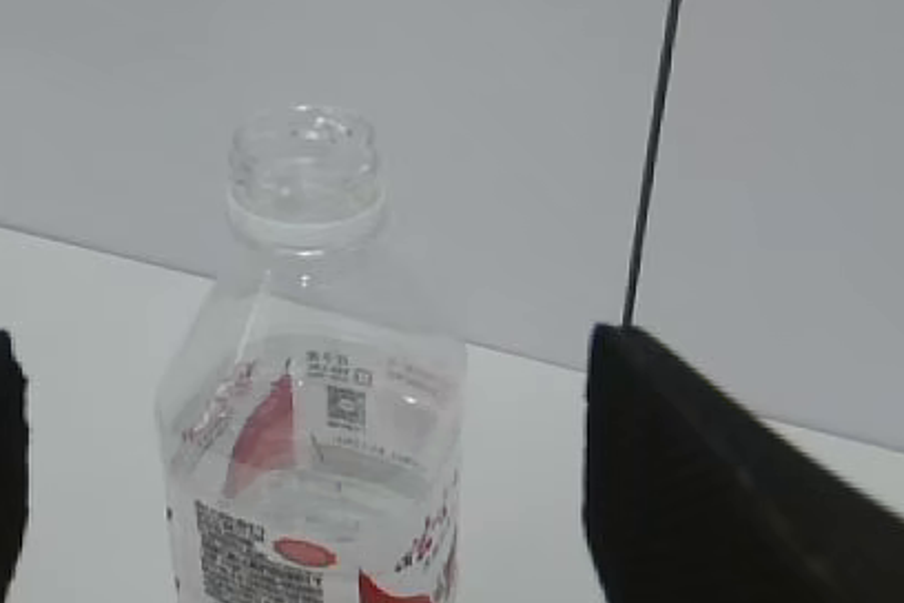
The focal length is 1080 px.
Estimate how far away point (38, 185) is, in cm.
60.8
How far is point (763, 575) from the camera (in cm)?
7.8
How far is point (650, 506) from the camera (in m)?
0.100
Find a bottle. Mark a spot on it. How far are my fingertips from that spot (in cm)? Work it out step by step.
Where the fingertips would meet: at (300, 402), depth ≈ 12.1 cm
Bottle: at (313, 386), depth ≈ 22.3 cm
Forward = object depth - fingertip depth = 22.3 - 12.1 = 10.2 cm
Right of the fingertips ≈ 0.2 cm
Down from the fingertips ≈ 1.8 cm
Straight-line distance = √(forward² + right² + down²) = √(10.2² + 0.2² + 1.8²) = 10.4 cm
